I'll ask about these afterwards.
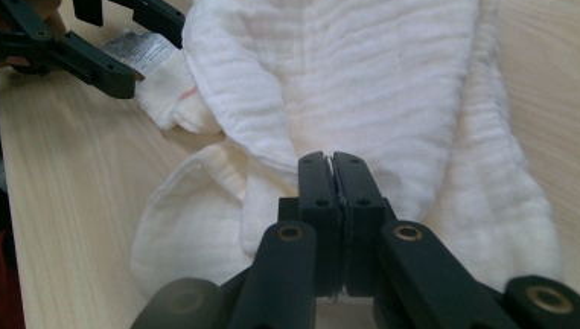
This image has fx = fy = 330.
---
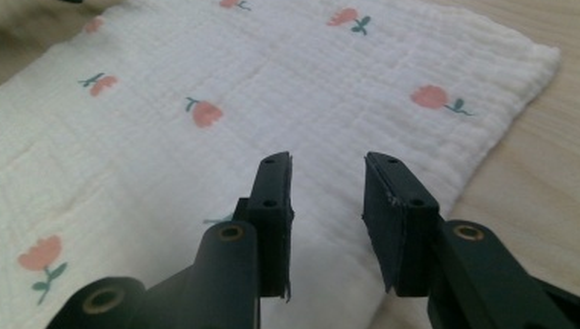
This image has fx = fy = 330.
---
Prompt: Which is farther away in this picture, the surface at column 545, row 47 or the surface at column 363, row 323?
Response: The surface at column 545, row 47 is the more distant one.

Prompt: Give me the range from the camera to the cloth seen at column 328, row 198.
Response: It's roughly 13.5cm from the lens.

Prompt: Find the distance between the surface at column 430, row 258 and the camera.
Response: I'd say 6.9cm.

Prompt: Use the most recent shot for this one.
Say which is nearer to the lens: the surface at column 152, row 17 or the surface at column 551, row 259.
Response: The surface at column 551, row 259 is closest.

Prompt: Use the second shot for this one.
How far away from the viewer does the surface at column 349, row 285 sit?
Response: It's roughly 11.6cm from the lens.

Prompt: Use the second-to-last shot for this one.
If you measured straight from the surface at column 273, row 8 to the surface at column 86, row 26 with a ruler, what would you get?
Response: I get 23.6cm.

